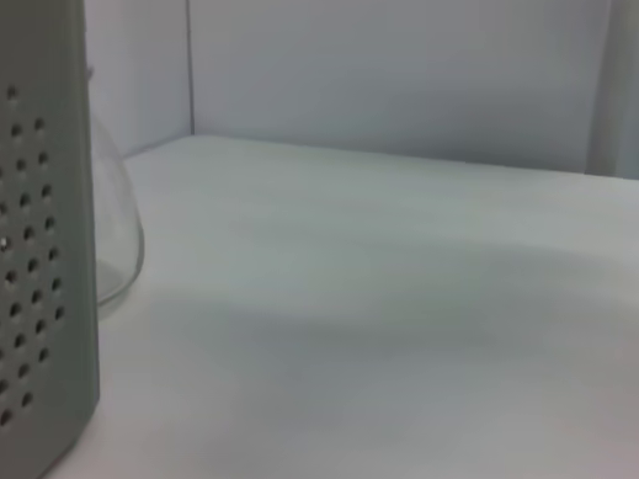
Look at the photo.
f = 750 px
What's the distance from my viewpoint to the pitcher at pixel [117, 237] (cm)? Answer: 39.0 centimetres
Tell me the distance from the camera to the point at [228, 118]. Measure in cm. Answer: 78.2 centimetres
Please estimate how far the point at [382, 334] lies from the pitcher at pixel [117, 237]. Measure in cm. Answer: 14.7 centimetres
Give the depth of the point at [180, 376] relative to the camera. Measure in cm. Answer: 31.8 centimetres
Which one is farther, camera-wise: the point at [281, 344] or the point at [365, 68]? Answer: The point at [365, 68]
Q: distance between the point at [182, 257] and the point at [180, 376] (cm)? Answer: 14.1 centimetres
Depth to the point at [521, 202], please. Measure in cm. Answer: 57.5 centimetres
Compared with the point at [382, 334], is the point at [182, 257] farther from the camera? Return a boolean. Answer: True
